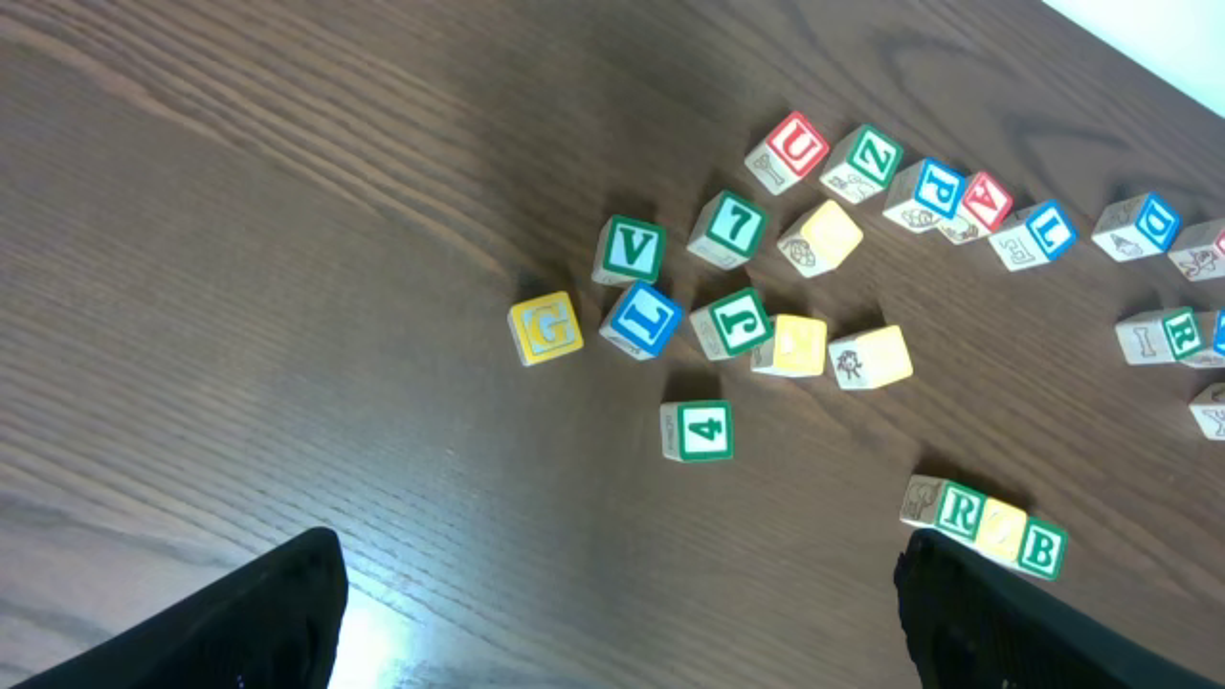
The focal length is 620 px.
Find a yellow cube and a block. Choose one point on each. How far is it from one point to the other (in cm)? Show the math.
Yellow cube: pixel (542, 318), depth ~ 31.0 cm
Block: pixel (793, 150), depth ~ 35.2 cm
Gap in the image plane ~ 16.8 cm
Depth gap = 35.2 - 31.0 = 4.2 cm
Total distance = sqrt(gap in the image plane**2 + depth gap**2) = sqrt(16.8**2 + 4.2**2) = 17.3 cm
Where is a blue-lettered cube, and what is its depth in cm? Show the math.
Pixel: (640, 326)
Edge pixels: (624, 349), (661, 293)
Size in the image = sqrt((661 - 624)**2 + (349 - 293)**2) = 67 px
True size ~ 3.5 cm
Depth = focal length * true size / size in the image = 620 * 3.5 / 67 = 32.4 cm
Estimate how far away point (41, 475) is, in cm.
28.4
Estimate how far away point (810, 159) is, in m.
0.354
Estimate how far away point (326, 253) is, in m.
0.320
